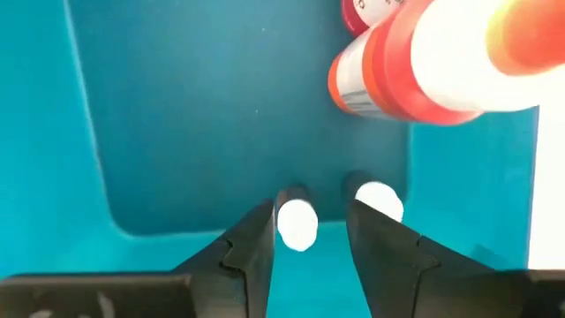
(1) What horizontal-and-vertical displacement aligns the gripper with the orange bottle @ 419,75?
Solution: right: 2.1 cm; up: 5.1 cm
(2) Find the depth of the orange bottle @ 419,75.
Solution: 6.5 cm
